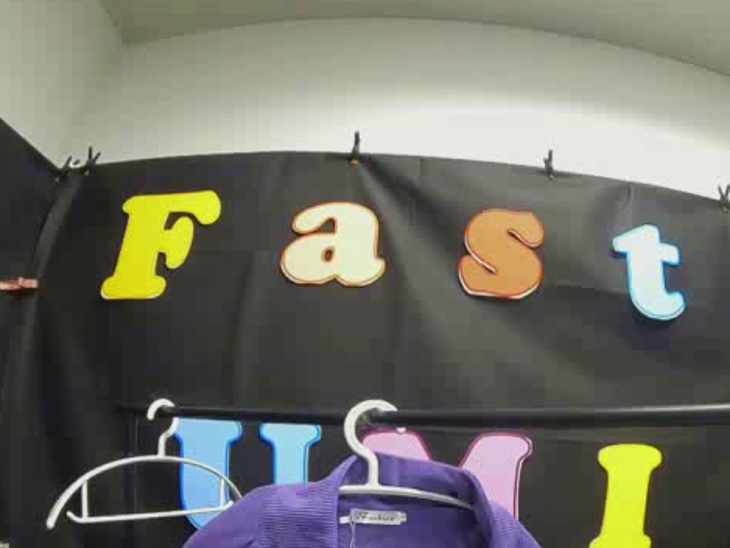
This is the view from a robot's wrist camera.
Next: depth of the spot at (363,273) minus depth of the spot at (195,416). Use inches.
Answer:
18.6 inches.
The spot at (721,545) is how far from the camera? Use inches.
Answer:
31.9 inches.
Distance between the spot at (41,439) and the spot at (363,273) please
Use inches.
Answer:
34.7 inches.
